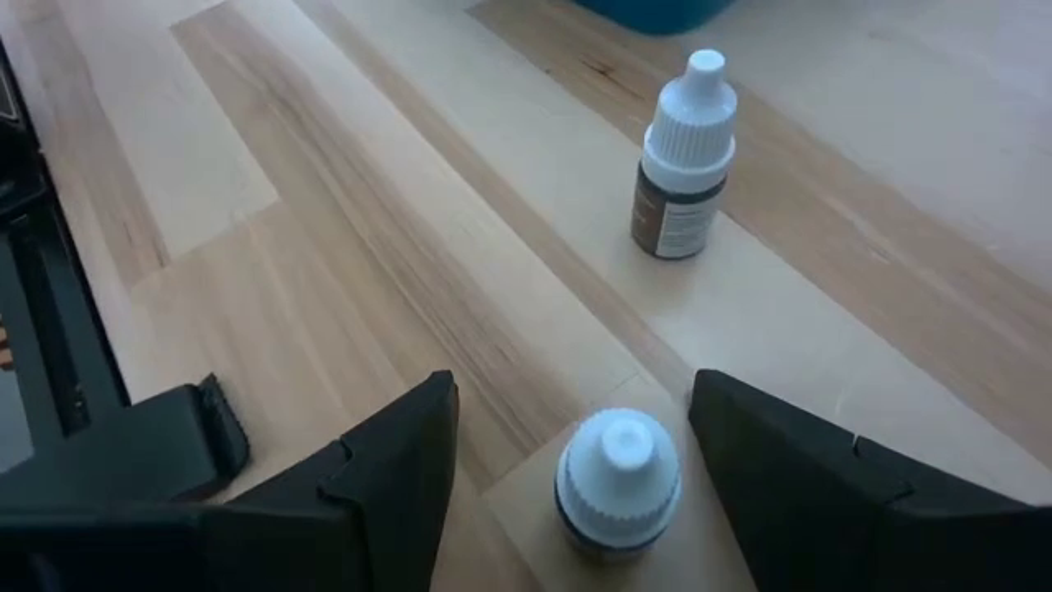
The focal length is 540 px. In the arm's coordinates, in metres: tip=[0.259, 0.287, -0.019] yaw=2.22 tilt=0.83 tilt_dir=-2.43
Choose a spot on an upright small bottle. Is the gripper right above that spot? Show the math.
Upright small bottle: at (617, 477)
Spot straight below the gripper: (578, 398)
Error right in the image ≈ 0.003 m
Error up in the image ≈ -0.022 m
Image right, in the arm's axes = (cos(yaw), sin(yaw)) = (cos(2.22), sin(2.22)) = (-0.605, 0.797)
Image up, in the arm's axes = (-sin(yaw), cos(yaw)) = (-0.797, -0.605)
Move = error right × image right + error up × image up = 0.003 × (-0.605, 0.797) + (-0.022) × (-0.797, -0.605) = (0.016, 0.016) m
Goal = tip + move = (0.259, 0.287) + (0.016, 0.016) = (0.275, 0.303) m
Distance to move = √(0.016² + 0.016²) = 0.023 m
Lined up (within 0.02 m)? 0.023 ≥ 0.02, so no
